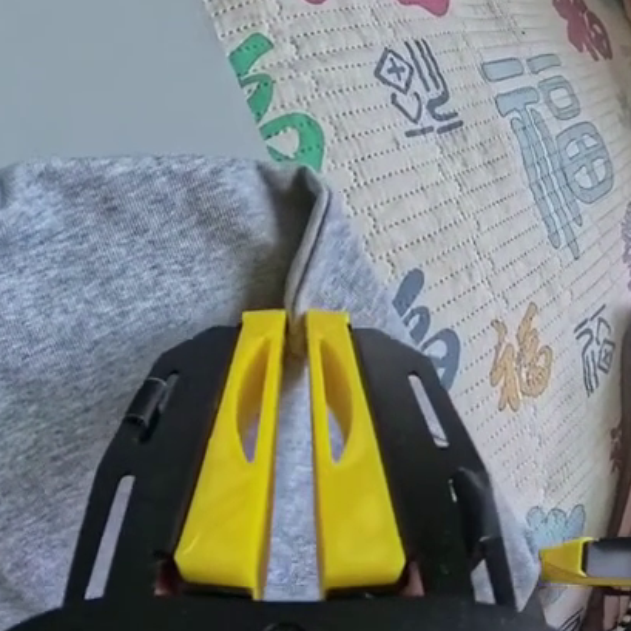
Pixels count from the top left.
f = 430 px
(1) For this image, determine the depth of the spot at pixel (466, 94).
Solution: Around 32.8 cm
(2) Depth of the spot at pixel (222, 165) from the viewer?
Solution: Around 22.8 cm
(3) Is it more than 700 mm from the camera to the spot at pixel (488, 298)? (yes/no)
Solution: No
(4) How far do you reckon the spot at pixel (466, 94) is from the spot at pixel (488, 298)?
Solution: Around 17.3 cm
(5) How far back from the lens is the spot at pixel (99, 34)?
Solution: Around 20.9 cm
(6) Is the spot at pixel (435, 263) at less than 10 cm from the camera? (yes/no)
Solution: No
